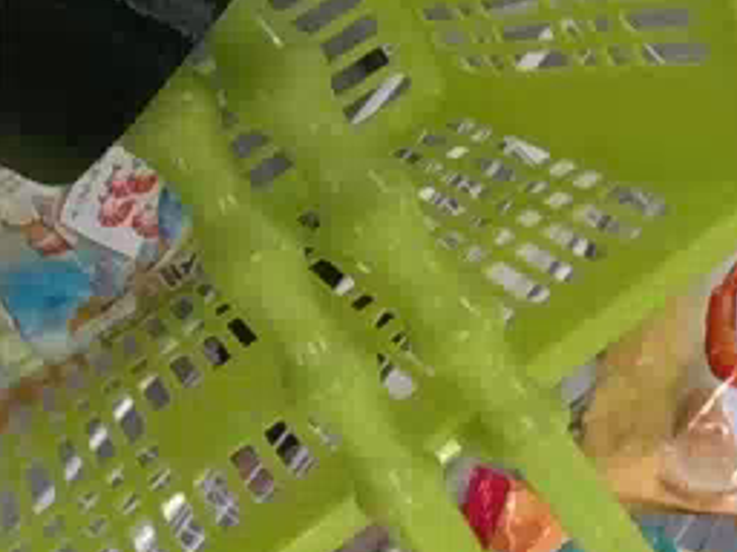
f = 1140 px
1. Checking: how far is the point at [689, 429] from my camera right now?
0.487m
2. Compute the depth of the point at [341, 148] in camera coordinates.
0.135m
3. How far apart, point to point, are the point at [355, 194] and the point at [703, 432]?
0.388m
